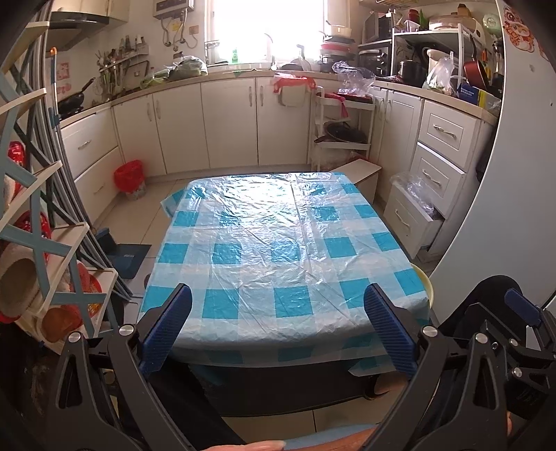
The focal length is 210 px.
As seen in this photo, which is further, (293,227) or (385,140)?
(385,140)

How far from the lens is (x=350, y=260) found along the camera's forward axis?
0.379 metres

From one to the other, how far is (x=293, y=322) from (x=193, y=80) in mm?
1482

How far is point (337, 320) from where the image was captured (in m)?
0.283

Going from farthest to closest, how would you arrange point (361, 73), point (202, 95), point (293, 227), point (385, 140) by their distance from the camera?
point (202, 95) → point (385, 140) → point (361, 73) → point (293, 227)

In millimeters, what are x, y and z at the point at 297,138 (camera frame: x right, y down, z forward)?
(149, -617, 1433)

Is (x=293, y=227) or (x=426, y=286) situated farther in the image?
(x=426, y=286)

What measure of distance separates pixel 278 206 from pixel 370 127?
3.531 feet

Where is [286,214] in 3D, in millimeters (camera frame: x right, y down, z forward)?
(24, -27, 497)

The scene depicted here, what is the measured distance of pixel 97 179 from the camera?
104.3 centimetres

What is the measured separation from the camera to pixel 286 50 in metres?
1.352

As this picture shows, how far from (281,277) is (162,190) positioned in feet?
4.692

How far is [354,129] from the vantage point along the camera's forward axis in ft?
4.229

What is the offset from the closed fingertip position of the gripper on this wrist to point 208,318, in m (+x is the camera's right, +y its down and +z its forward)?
(-0.101, 0.104, 0.156)

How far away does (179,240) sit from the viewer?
1.380 feet

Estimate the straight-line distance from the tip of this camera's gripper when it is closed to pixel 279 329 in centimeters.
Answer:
18.3

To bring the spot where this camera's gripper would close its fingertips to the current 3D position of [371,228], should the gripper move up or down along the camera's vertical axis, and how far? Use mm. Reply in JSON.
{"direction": "up", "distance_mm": 29}

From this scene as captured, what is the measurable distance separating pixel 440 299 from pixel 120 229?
167.3 centimetres

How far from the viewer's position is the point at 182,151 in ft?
4.632

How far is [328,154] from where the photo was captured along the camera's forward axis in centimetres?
131.1

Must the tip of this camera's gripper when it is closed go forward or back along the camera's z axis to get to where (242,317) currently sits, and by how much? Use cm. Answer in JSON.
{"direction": "forward", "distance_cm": 16.1}

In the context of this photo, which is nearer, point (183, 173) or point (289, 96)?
point (289, 96)

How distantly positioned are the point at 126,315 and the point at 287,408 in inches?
22.27

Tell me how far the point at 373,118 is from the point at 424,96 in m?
0.504

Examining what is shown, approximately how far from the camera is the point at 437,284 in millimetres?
585

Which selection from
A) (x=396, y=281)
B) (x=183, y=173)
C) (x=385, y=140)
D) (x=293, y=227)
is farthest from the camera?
(x=183, y=173)

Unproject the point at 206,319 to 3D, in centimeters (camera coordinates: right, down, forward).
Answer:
(-10.4, 13.9, 28.5)
